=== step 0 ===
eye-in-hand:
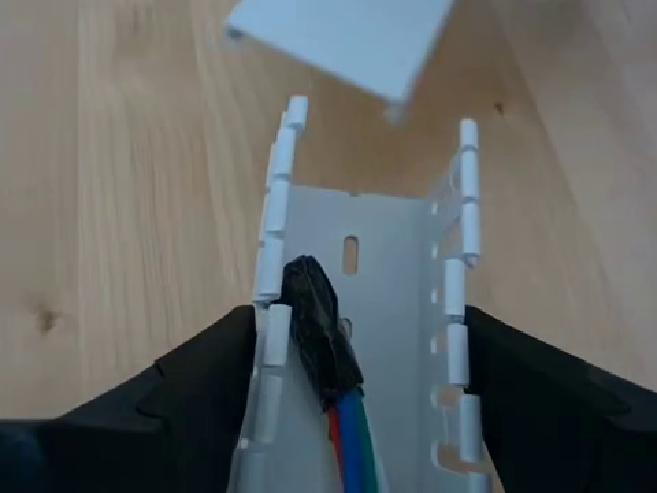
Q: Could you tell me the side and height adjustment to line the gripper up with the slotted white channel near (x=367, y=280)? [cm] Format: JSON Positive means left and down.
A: {"left_cm": -0.3, "down_cm": -0.4}
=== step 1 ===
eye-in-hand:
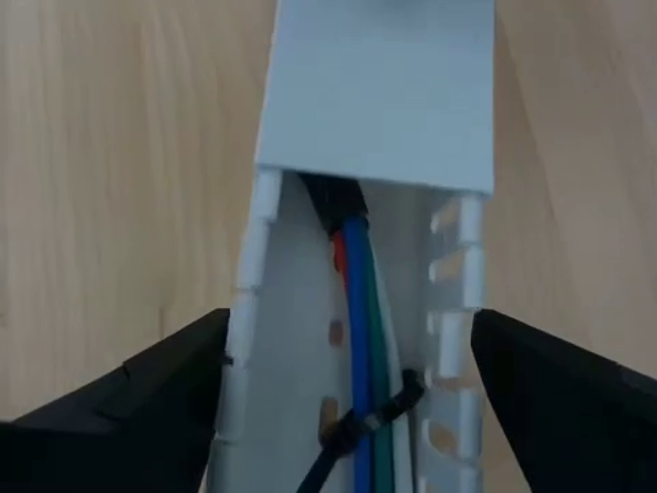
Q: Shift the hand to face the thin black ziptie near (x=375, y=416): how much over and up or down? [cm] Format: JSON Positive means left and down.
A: {"left_cm": -0.4, "down_cm": 2.6}
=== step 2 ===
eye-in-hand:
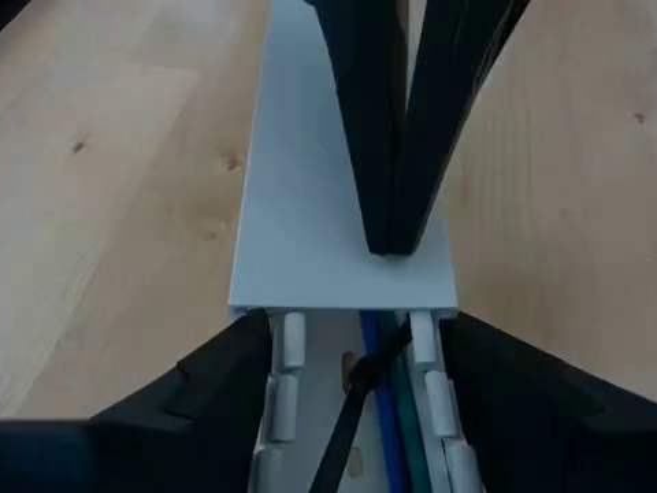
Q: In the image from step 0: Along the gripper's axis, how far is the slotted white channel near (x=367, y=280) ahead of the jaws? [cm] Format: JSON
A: {"result_cm": 2.1}
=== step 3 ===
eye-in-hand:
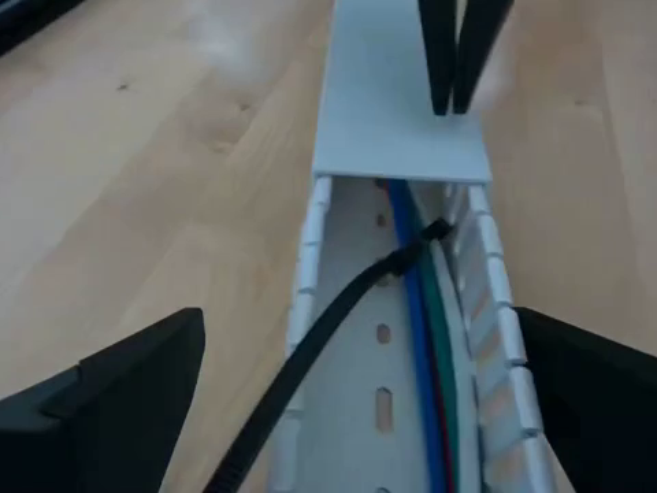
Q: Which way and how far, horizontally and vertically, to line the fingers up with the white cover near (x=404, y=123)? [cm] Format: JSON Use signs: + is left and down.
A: {"left_cm": -1.5, "down_cm": -4.6}
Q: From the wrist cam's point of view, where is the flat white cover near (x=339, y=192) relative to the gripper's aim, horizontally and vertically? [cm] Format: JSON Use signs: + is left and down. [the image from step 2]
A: {"left_cm": 0.5, "down_cm": -2.9}
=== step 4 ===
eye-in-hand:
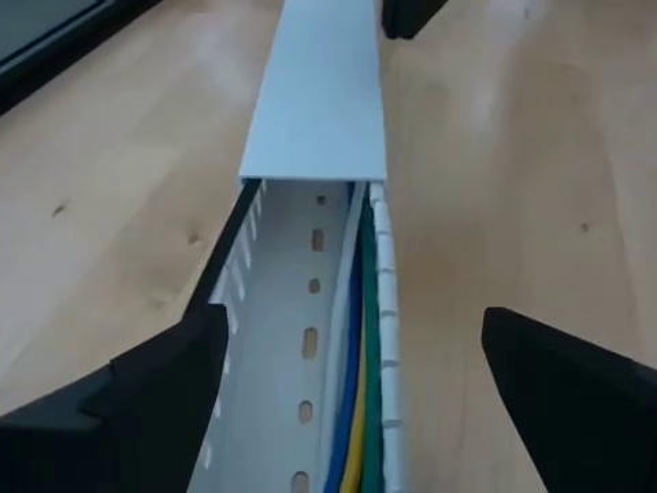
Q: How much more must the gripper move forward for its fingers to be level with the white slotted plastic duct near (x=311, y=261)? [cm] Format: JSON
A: {"result_cm": 7.4}
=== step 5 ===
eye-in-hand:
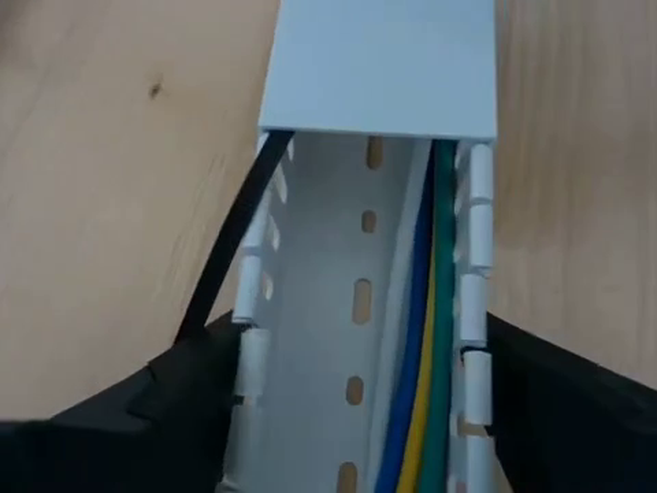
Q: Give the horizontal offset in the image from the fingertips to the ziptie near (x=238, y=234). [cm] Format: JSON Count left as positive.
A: {"left_cm": 2.7}
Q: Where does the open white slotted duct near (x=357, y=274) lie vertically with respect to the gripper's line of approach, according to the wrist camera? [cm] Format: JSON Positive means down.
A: {"down_cm": -0.4}
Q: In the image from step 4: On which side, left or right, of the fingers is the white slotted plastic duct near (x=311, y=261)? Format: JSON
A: {"result": "left"}
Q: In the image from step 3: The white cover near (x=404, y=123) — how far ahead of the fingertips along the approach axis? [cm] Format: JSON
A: {"result_cm": 4.1}
